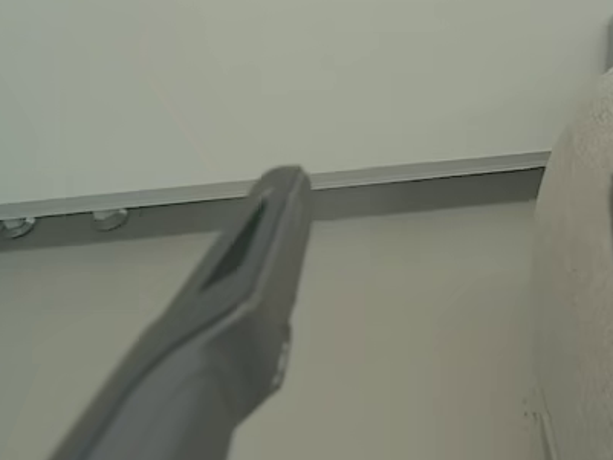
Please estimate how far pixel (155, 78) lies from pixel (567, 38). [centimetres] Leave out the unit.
39.6
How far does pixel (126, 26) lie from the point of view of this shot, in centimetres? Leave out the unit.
70.7
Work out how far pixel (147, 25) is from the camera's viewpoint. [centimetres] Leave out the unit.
70.4
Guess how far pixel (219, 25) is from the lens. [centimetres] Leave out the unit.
69.7
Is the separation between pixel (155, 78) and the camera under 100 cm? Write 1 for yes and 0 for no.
1
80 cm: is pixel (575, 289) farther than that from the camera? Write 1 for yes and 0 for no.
0
